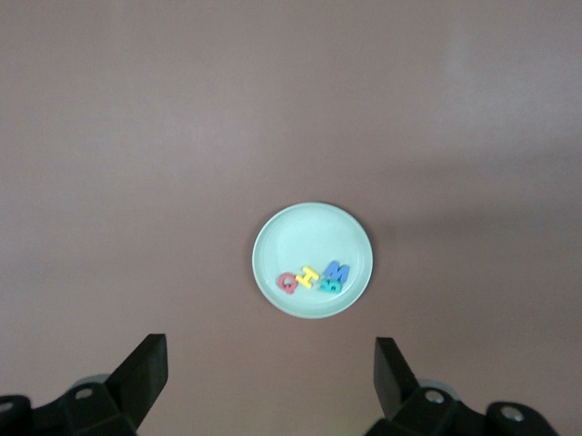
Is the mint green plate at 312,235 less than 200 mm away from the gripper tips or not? no
